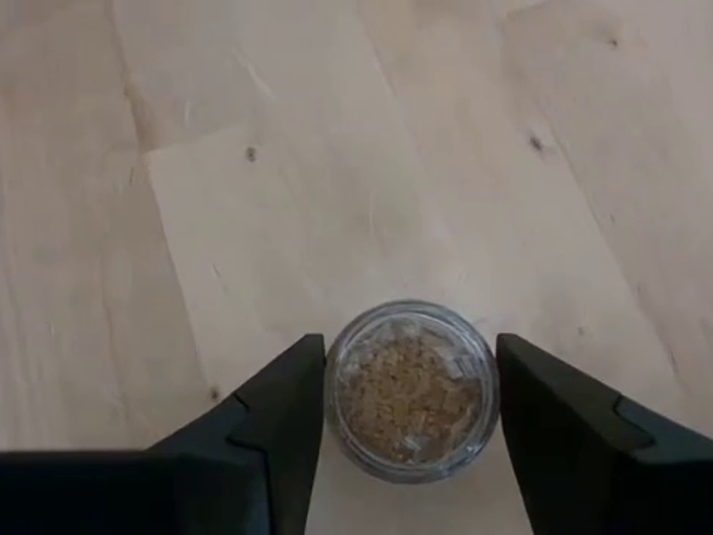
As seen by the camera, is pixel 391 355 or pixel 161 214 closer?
pixel 391 355

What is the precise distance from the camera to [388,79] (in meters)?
0.176

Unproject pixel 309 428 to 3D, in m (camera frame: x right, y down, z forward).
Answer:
(-0.007, 0.026, 0.077)

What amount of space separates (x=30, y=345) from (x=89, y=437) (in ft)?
0.126

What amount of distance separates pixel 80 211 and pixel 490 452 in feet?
0.531

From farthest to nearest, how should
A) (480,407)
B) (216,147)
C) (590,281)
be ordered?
1. (216,147)
2. (590,281)
3. (480,407)

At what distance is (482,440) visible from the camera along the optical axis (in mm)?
97

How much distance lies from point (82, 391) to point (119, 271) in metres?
0.041

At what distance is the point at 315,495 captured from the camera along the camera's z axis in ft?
0.477

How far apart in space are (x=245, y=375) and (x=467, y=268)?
80mm

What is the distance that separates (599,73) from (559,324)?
9.3 cm

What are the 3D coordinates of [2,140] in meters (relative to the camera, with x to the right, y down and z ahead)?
(-0.134, -0.048, 0.182)

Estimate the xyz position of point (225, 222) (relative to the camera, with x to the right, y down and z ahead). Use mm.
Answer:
(-46, -16, 168)

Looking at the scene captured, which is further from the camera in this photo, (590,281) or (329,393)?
(590,281)

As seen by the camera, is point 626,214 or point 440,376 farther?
point 626,214

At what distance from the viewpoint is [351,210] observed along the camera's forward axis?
165 mm

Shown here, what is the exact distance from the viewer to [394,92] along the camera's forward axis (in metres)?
0.175

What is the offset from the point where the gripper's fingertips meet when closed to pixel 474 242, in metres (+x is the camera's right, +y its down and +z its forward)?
(0.027, -0.027, 0.051)

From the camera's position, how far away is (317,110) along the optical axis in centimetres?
17.5

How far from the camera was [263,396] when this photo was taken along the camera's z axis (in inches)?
2.86

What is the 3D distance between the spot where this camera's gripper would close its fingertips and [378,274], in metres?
0.054

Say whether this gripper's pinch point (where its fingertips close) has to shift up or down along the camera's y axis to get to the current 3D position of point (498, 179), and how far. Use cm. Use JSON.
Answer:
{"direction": "up", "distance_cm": 4.9}

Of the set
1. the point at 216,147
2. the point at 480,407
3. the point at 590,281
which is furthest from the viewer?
the point at 216,147

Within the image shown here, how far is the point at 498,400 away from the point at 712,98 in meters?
0.147

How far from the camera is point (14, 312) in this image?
6.52 inches

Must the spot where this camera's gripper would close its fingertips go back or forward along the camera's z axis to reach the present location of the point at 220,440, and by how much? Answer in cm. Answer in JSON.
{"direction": "back", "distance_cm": 4.9}

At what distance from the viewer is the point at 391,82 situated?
0.176 m
